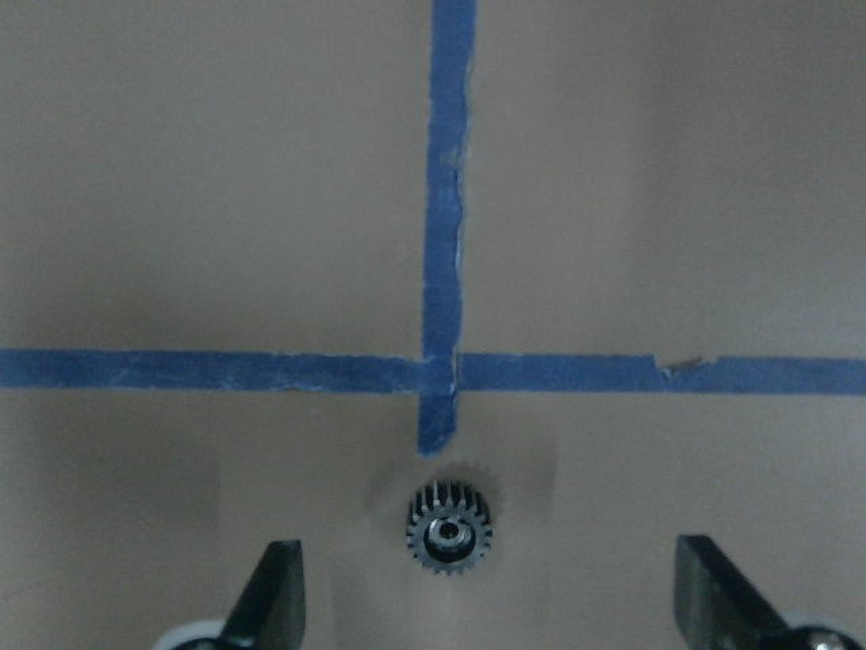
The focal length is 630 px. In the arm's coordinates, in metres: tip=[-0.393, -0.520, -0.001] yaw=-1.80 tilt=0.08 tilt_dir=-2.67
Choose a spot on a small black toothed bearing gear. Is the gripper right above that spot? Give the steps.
Small black toothed bearing gear: pixel (449, 528)
Spot straight below the gripper: (484, 548)
Error right in the picture ≈ -0.009 m
Error up in the picture ≈ 0.005 m
Picture right, in the arm's axes = (cos(yaw), sin(yaw)) = (cos(-1.80), sin(-1.80)) = (-0.227, -0.974)
Picture up, in the arm's axes = (-sin(yaw), cos(yaw)) = (0.974, -0.227)
Move = error right · picture right + error up · picture up = -0.009 · (-0.227, -0.974) + 0.005 · (0.974, -0.227) = (0.007, 0.008) m
Target = tip + move = (-0.393, -0.520) + (0.007, 0.008) = (-0.386, -0.512) m
Length of the move = √(0.007² + 0.008²) = 0.011 m
Lined up (within 0.02 m)? 0.011 < 0.02, so yes
